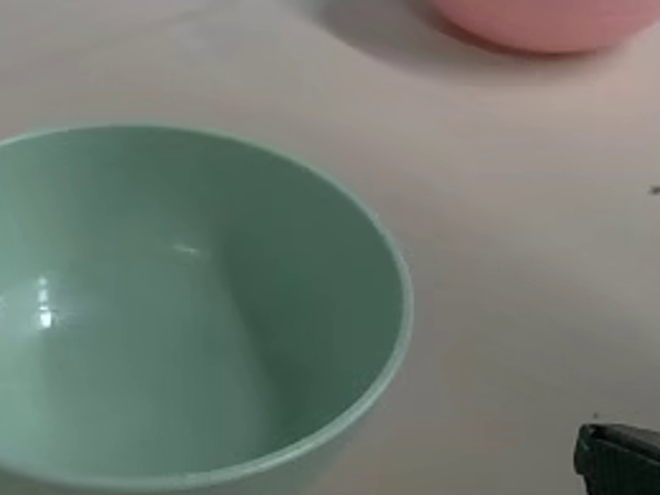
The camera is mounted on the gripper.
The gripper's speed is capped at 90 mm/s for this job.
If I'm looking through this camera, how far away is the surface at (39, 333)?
Roughly 27.1 centimeters.
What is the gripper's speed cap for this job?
90 mm/s
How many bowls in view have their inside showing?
Just one
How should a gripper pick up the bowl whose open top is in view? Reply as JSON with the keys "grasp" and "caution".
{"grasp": "put one finger inside and one outside, and pinch the rim", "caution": "grip gently and keep the bowl level as it lifts"}
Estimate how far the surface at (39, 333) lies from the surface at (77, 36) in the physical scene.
roughly 19.8 centimeters
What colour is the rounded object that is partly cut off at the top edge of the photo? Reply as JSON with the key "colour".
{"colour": "pink"}
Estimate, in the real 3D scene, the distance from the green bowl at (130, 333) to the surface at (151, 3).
Somewhere around 22.8 centimeters.
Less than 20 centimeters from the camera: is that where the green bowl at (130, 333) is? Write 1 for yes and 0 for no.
0
